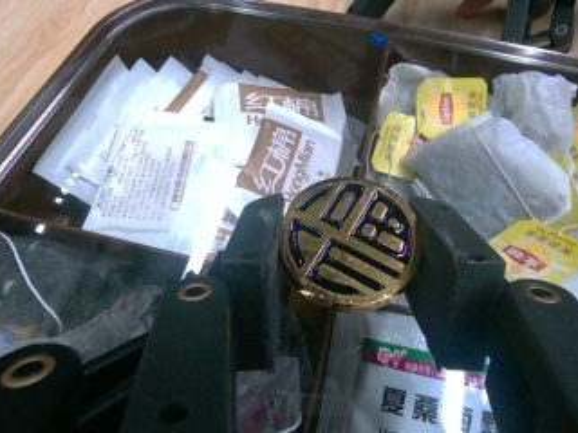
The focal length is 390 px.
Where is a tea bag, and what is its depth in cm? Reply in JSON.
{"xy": [479, 166], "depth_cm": 15.0}
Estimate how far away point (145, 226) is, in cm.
15.4
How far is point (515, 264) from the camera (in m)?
0.129
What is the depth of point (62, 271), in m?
0.131
